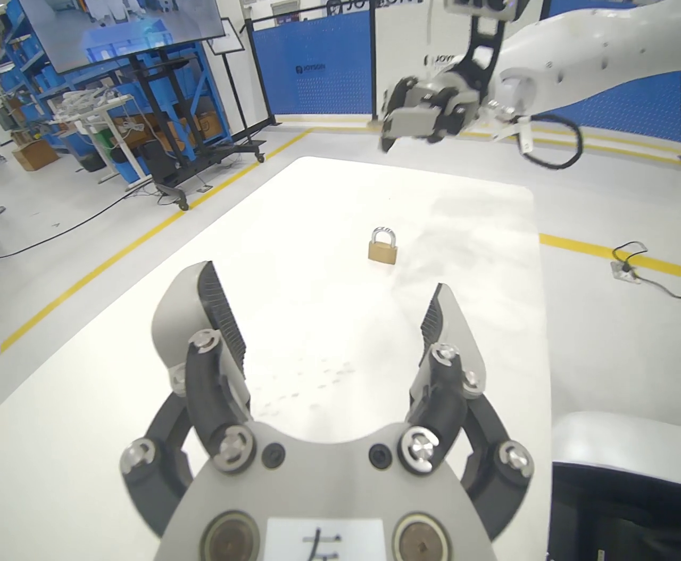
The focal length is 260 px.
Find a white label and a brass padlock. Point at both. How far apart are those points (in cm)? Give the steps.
White label: at (291, 538), depth: about 5.0 cm
Brass padlock: at (381, 252), depth: about 40.0 cm
Offset in the image plane: about 13.3 cm
Depth offset = 40.0 - 5.0 = 35.0 cm
Total distance = sqrt(offset in the image plane^2 + depth offset^2) = sqrt(13.3^2 + 35.0^2) = 37.4 cm
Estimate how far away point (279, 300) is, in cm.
37.7
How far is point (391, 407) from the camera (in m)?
0.267
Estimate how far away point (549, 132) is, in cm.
230.7
